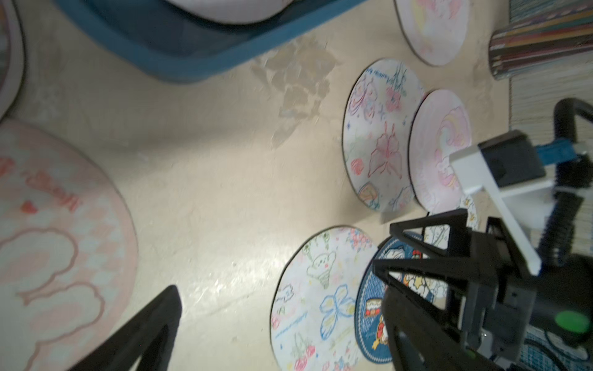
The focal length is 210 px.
Operator: What forward distance along the approach axis separates the fingertips from the blue butterfly at pixel (x=336, y=305)? Tell me briefly.
Robot: Close to 3.8 inches.
Operator: If the hand keeps moving straight where it points, how far until the fingertips are level with the pink Rainbow Horse coaster at pixel (x=69, y=248)? Tell me briefly.
Robot: Looks like 1.6 inches.
Operator: Vertical offset of the blue butterfly at pixel (x=336, y=305) w.r.t. gripper axis, tool frame. Tell me briefly.
Robot: 5.9 inches down in the tool frame.
Operator: fingertips to the dark blue coaster at pixel (x=369, y=325), forward component along the gripper's axis only? Tell me briefly.
Robot: Roughly 4.0 inches.
